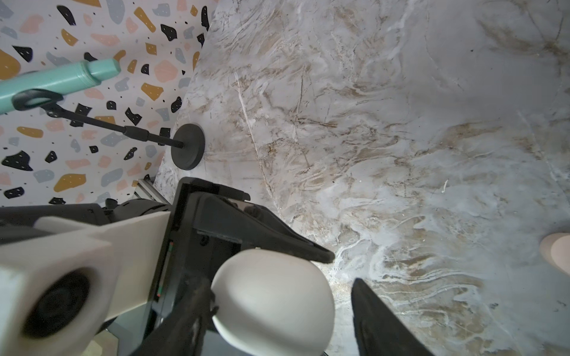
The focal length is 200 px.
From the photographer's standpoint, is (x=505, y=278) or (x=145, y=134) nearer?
(x=505, y=278)

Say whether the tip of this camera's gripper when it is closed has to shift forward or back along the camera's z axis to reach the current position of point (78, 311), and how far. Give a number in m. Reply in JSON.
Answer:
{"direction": "back", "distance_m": 0.026}

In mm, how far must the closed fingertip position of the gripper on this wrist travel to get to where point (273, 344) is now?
22

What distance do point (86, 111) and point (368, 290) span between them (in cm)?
65.8

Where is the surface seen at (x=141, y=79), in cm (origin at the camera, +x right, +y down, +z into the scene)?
(-37.1, -24.2, 52.9)

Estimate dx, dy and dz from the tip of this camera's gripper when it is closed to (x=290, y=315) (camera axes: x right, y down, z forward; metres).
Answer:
(0.005, 0.010, -0.003)

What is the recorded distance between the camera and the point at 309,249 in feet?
0.362

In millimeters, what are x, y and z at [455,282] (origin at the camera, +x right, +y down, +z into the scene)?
(233, 132, 264)

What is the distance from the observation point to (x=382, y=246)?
30.7 centimetres

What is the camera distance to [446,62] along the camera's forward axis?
29.2 cm

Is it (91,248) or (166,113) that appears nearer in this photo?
(91,248)

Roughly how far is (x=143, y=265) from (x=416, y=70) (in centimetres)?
40.2

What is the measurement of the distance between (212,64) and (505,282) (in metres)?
0.662

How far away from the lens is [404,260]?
0.961 ft

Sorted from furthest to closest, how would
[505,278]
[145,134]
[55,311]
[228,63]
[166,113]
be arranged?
[166,113] > [228,63] > [145,134] > [505,278] > [55,311]

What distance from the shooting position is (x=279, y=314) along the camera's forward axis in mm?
93

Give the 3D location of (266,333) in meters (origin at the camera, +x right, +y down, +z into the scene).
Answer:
(-0.007, 0.068, 0.091)

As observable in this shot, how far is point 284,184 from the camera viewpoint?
1.291 ft

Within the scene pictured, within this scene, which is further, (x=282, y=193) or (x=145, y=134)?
(x=145, y=134)

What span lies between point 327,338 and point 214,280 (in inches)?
2.35

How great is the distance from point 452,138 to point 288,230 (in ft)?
0.958

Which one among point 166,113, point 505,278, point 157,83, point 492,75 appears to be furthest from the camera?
point 166,113

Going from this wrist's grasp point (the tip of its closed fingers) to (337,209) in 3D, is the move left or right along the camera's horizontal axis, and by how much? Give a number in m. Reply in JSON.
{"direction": "right", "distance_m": 0.098}

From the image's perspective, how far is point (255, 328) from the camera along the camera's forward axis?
0.305 ft

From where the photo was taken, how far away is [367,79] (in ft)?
1.116

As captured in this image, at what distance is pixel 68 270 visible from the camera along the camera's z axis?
0.062 metres

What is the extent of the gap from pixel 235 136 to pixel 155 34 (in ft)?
1.121
